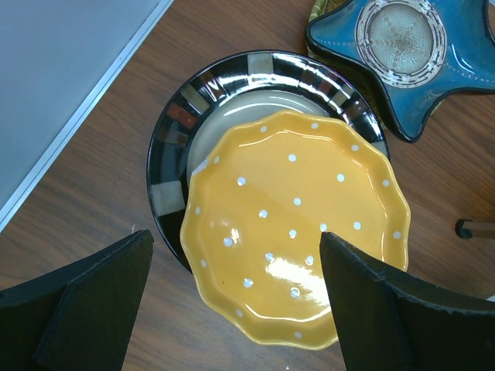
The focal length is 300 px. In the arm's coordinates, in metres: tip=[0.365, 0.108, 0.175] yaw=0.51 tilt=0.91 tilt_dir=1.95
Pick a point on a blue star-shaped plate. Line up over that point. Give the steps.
Blue star-shaped plate: pixel (421, 50)
Spot straight below the gripper: (220, 225)
Gap right in the image ≈ 0.212 m
Gap up in the image ≈ 0.180 m
Image right, in the arm's axes = (cos(yaw), sin(yaw)) = (cos(0.51), sin(0.51)) = (0.873, 0.488)
Image up, in the arm's axes = (-sin(yaw), cos(yaw)) = (-0.488, 0.873)
Move = gap right × image right + gap up × image up = 0.212 × (0.873, 0.488) + 0.180 × (-0.488, 0.873) = (0.097, 0.261) m
Goal = tip + move = (0.365, 0.108) + (0.097, 0.261) = (0.462, 0.369) m
Length of the move = √(0.097² + 0.261²) = 0.278 m
Lined up before moving (within 0.02 m)? 0.278 ≥ 0.02, so no
